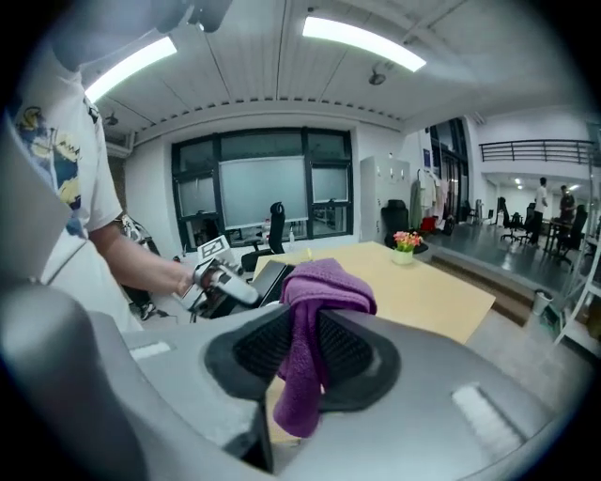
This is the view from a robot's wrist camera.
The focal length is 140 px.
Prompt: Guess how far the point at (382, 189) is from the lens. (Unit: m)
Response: 2.05

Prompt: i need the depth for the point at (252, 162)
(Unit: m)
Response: 2.25

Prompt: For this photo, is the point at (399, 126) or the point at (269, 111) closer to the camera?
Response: point at (269, 111)

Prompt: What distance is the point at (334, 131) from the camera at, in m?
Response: 2.38

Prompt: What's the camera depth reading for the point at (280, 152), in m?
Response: 2.33

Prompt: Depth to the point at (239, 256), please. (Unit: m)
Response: 2.20

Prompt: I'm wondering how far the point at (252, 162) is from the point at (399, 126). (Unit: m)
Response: 3.07

